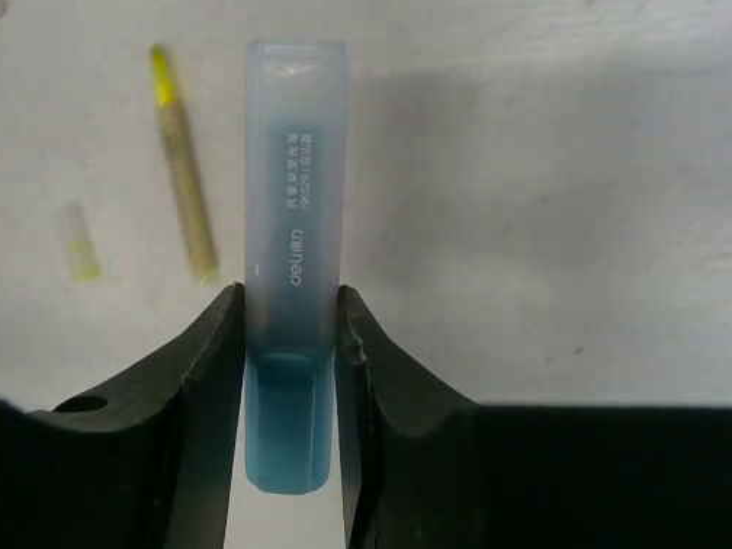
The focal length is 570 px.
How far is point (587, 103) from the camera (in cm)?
18.3
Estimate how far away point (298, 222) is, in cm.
13.2
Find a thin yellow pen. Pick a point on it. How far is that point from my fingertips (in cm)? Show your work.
Where the fingertips would meet: at (292, 301), depth ≈ 14.9 cm
Thin yellow pen: at (173, 121), depth ≈ 24.6 cm
Forward = object depth − fingertip depth = 24.6 − 14.9 = 9.7 cm
Right of the fingertips ≈ -5.6 cm
Down from the fingertips ≈ -6.7 cm
Total distance = √(forward² + right² + down²) = √(9.7² + (-5.6)² + (-6.7)²) = 13.1 cm
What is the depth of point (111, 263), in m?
0.294
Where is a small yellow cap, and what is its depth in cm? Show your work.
Pixel: (166, 90)
Edges: (162, 48), (168, 105)
Span in the image = √((168 − 162)² + (105 − 48)²) = 57 px
Real span ≈ 2.6 cm
Depth = focal length × real span / span in the image = 570 × 2.6 / 57 = 26.0 cm
